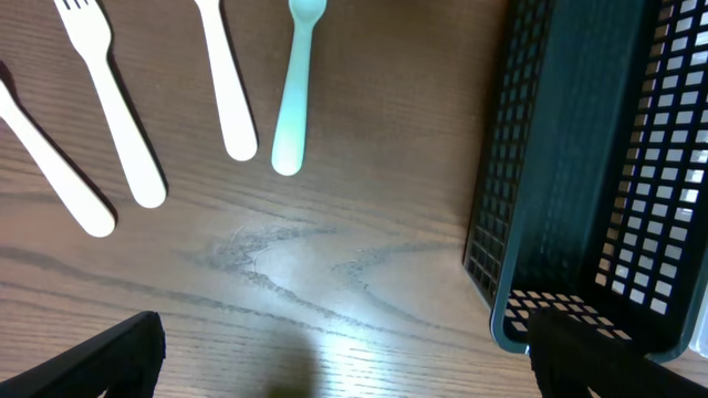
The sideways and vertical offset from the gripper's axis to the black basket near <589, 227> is 19 centimetres right and 8 centimetres down.
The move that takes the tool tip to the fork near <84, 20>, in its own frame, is 18 centimetres left, 8 centimetres up and 19 centimetres forward.
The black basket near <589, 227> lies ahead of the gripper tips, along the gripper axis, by 18 centimetres.
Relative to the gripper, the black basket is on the right.
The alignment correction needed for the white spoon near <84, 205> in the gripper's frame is 20 centimetres left and 4 centimetres down.
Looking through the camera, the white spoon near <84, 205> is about 25 centimetres away.
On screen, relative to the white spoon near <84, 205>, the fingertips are lower.
